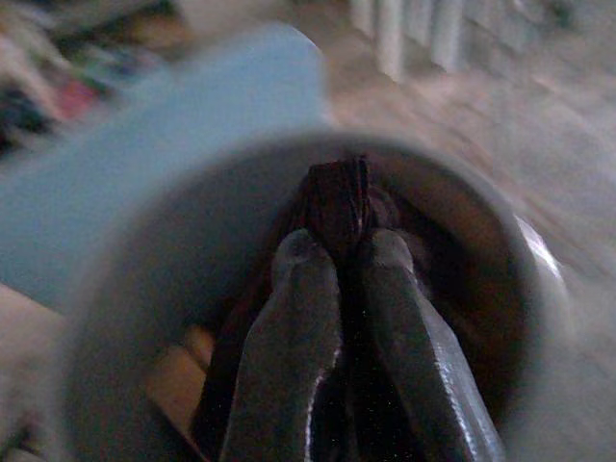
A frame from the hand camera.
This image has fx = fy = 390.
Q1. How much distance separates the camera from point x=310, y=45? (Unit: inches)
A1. 15.7

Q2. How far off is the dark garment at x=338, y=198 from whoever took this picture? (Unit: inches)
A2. 3.8

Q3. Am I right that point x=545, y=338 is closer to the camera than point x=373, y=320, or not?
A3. No.

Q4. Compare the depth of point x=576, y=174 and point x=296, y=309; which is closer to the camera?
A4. point x=296, y=309

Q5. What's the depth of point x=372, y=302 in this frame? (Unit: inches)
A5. 2.6

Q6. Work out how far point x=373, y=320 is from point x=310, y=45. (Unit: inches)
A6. 15.5

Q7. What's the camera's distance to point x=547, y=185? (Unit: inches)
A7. 37.6

